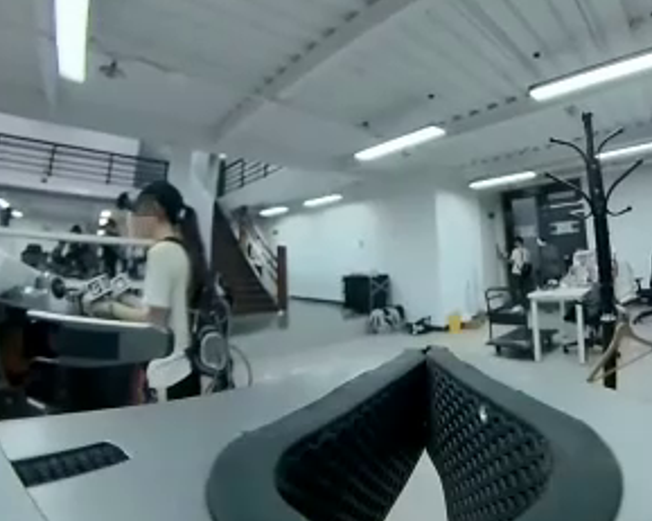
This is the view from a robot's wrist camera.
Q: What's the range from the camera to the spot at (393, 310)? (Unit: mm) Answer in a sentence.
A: Relative to the camera, the spot at (393, 310) sits at a depth of 5909 mm.
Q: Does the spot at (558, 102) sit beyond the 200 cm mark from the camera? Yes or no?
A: yes
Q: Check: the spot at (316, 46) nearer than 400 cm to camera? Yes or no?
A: yes
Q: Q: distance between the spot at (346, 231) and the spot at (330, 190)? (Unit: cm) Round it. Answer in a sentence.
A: distance from the spot at (346, 231) to the spot at (330, 190) is roughly 101 cm
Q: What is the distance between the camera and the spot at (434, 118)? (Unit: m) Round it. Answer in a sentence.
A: The spot at (434, 118) lies at roughly 3.69 m from the camera.
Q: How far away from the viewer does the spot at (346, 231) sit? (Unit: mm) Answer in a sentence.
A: From the lens, the spot at (346, 231) is about 6605 mm away.
